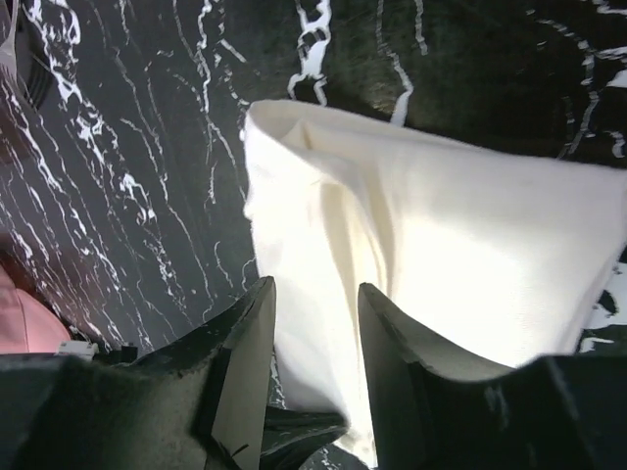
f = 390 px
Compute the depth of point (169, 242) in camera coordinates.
It's 31.3 centimeters away.
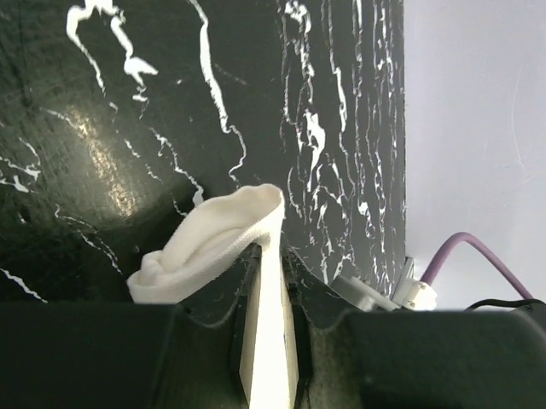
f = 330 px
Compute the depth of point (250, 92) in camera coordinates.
It's 17.7 centimeters away.
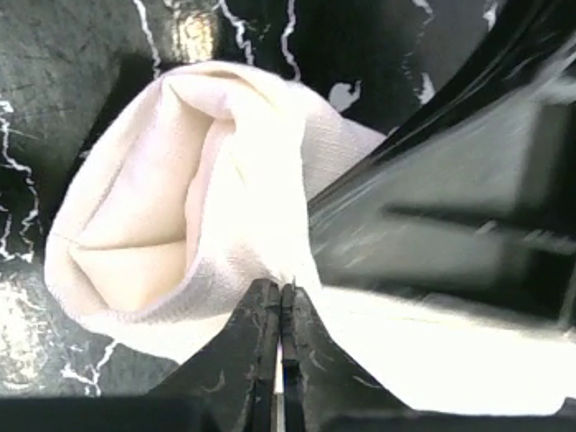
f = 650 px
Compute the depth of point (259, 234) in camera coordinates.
It's 14.4 centimeters away.
